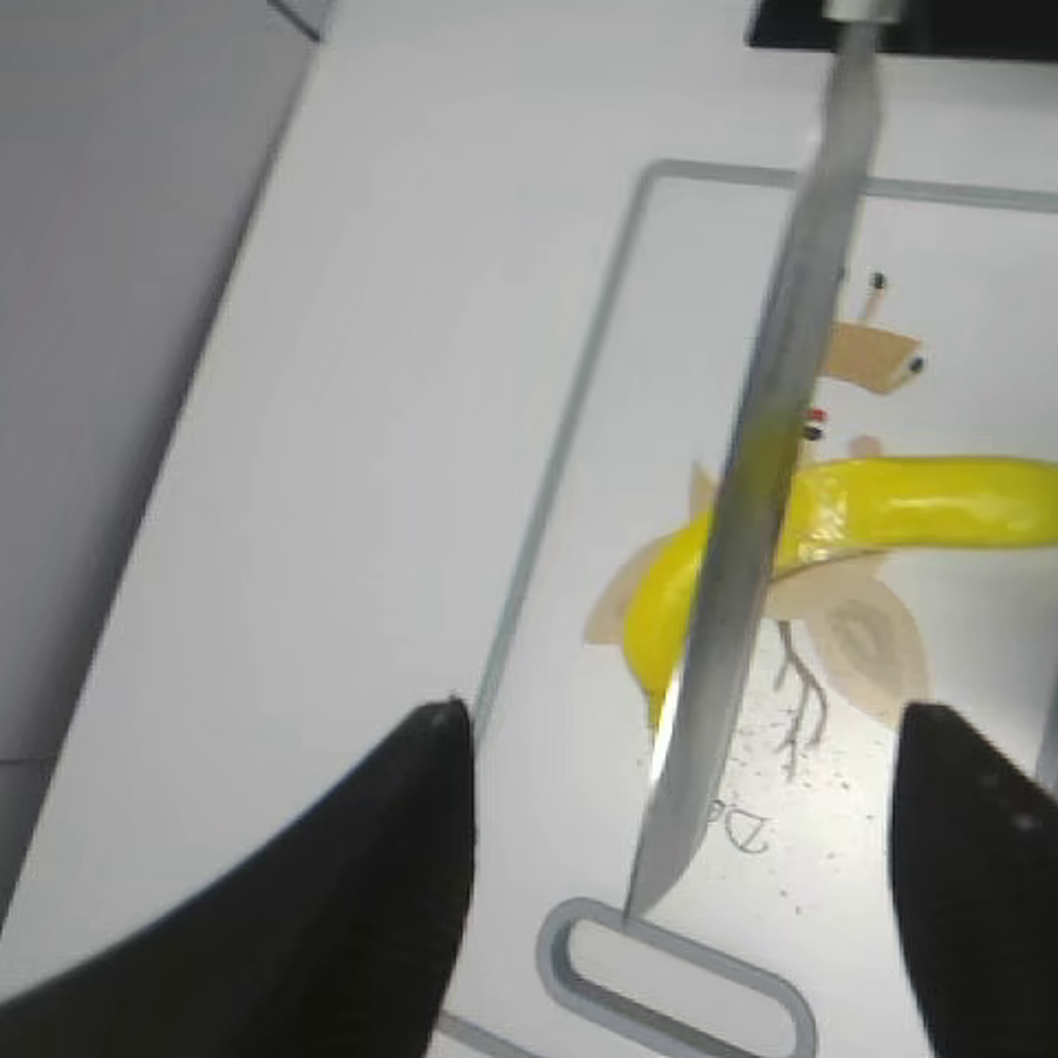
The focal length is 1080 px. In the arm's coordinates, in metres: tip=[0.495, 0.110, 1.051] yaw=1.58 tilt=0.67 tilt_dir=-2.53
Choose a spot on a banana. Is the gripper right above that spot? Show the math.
Banana: pixel (942, 501)
Where the gripper would land: (1000, 727)
Gap right in the image ≈ -0.012 m
Gap up in the image ≈ 0.075 m
Image right, in the arm's axes = (cos(yaw), sin(yaw)) = (cos(1.58), sin(1.58)) = (-0.009, 1.000)
Image up, in the arm's axes = (-sin(yaw), cos(yaw)) = (-1.000, -0.009)
Move = gap right × image right + gap up × image up = -0.012 × (-0.009, 1.000) + 0.075 × (-1.000, -0.009) = (-0.075, -0.013) m
Goal = tip + move = (0.495, 0.110) + (-0.075, -0.013) = (0.420, 0.097) m
Length of the move = √((-0.075)² + (-0.013)²) = 0.076 m
Lined up (within 0.02 m)? 0.076 ≥ 0.02, so no
